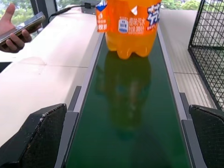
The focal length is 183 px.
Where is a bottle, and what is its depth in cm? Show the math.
Pixel: (134, 21)
Endpoints: (97, 21), (157, 21)
Apparent size = 157 − 97 = 60 px
Actual size ≈ 7.4 cm
Depth = focal length × actual size ÷ apparent size = 183 × 7.4 ÷ 60 = 22.6 cm
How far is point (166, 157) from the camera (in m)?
0.133
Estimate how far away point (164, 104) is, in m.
0.176
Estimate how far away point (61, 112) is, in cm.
9.3
